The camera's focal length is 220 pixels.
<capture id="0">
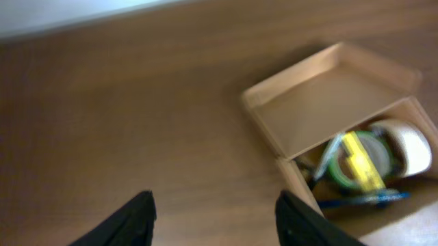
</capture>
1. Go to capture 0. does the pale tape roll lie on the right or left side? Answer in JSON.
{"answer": "right"}
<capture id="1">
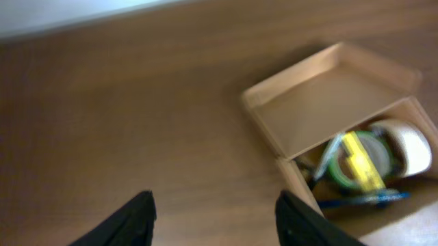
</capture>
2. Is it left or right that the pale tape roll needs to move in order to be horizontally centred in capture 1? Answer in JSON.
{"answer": "left"}
